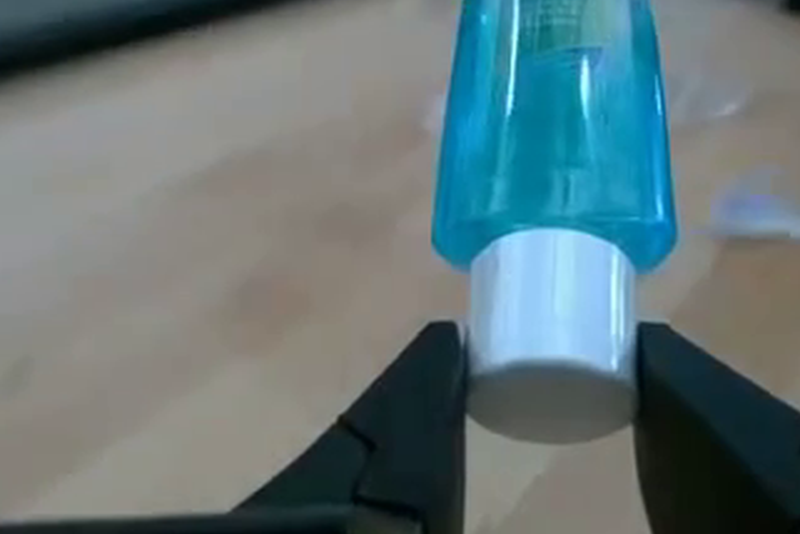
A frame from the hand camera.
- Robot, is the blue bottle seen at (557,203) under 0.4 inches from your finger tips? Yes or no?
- no
